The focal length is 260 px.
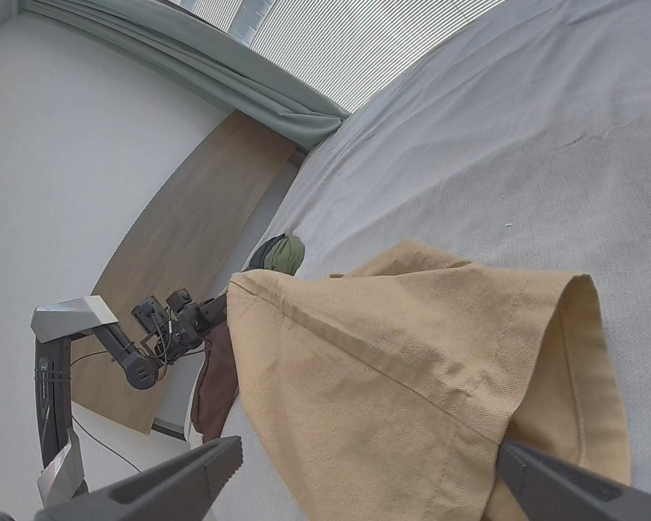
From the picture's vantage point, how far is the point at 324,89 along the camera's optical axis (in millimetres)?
1203

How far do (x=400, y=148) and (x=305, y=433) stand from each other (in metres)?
0.433

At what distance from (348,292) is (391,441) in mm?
95

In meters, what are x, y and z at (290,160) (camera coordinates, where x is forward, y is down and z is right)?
(1.417, -0.538, -0.192)

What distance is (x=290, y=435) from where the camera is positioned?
0.443 ft

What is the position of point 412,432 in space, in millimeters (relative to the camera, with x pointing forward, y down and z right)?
(87, 68, 33)

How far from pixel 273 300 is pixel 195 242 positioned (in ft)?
3.104

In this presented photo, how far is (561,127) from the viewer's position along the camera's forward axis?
159 mm

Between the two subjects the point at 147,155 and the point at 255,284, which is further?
the point at 147,155

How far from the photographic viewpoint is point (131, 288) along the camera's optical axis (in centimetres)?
87.2

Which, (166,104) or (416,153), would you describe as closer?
(416,153)

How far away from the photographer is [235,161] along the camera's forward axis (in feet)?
4.099

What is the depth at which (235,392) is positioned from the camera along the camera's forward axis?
0.452 metres

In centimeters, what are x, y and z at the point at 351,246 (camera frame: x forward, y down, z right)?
(36.2, -1.9, 3.4)

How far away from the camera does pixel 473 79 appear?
355mm

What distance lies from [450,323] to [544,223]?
0.106 metres

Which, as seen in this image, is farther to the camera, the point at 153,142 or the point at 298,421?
the point at 153,142

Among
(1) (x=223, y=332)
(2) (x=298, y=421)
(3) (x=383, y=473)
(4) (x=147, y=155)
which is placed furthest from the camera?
(4) (x=147, y=155)

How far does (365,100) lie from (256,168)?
614 mm

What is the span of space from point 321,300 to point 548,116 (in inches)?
10.16

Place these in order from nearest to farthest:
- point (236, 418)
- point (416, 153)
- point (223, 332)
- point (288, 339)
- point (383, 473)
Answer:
1. point (383, 473)
2. point (288, 339)
3. point (416, 153)
4. point (236, 418)
5. point (223, 332)

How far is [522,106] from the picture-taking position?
0.718ft

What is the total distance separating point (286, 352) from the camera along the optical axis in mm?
181
